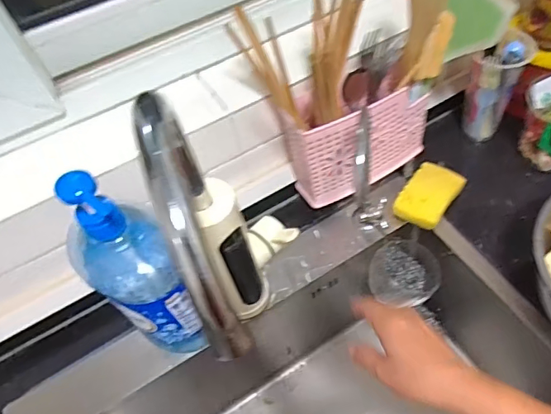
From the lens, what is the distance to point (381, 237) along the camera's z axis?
65.4 cm

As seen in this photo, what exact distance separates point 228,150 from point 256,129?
4.4cm

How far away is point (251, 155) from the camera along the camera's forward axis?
65.1 centimetres

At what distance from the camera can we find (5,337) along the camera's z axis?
2.054 ft

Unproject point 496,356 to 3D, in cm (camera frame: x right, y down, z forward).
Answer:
(34.3, 23.1, 67.3)

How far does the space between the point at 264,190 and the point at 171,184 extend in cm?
39.7

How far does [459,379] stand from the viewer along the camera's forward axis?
34.3cm

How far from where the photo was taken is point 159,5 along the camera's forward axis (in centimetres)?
74.8

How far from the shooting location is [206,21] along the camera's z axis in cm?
61.7

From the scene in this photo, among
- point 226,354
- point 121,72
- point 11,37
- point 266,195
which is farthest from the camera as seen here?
point 266,195

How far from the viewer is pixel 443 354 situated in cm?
36.4

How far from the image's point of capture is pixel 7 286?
2.079 feet

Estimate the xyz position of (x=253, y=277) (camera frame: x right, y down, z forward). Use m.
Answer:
(-0.024, 0.088, 0.584)

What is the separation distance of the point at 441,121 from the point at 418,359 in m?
0.528

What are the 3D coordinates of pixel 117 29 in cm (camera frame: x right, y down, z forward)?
(-20.8, -23.8, 74.0)

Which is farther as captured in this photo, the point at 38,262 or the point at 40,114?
the point at 38,262

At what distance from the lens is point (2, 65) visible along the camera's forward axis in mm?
537

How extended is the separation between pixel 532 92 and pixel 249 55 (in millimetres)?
405

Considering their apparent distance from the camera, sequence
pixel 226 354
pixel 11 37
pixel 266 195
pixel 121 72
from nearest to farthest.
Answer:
pixel 226 354
pixel 11 37
pixel 121 72
pixel 266 195

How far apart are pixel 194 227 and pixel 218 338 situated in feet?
0.244

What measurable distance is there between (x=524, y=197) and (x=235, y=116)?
0.484 metres

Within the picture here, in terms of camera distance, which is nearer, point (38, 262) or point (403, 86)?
point (403, 86)

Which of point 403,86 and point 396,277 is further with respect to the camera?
point 396,277
